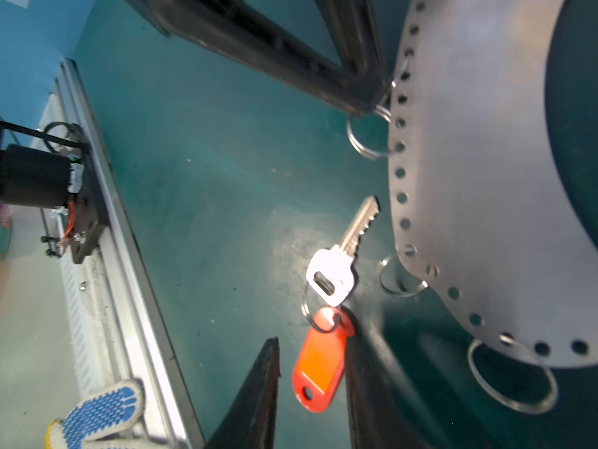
Operator: Is the red-orange plastic tag at (321,361) further back in the scene than the grey plate at (492,175)?
Robot: Yes
Operator: Is the key at (339,256) further back in the scene than the point at (244,170)?
Robot: No
Operator: Is the point at (479,209) further back in the scene than the point at (60,248)?
Robot: No
Operator: What's the camera depth reading for the point at (536,405)?
Robot: 8.4 centimetres
Operator: Compute the depth of the point at (280,35) in camera coordinates.
Robot: 7.4 centimetres
